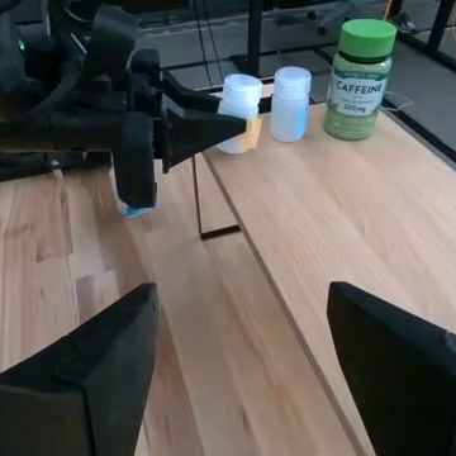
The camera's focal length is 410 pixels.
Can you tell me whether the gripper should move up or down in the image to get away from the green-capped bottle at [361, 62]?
Down
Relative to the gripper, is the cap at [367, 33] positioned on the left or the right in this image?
Right
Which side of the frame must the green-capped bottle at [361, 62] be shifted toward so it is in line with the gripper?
Left
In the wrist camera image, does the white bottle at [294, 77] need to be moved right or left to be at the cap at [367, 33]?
Right
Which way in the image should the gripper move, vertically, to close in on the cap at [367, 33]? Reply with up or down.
Up
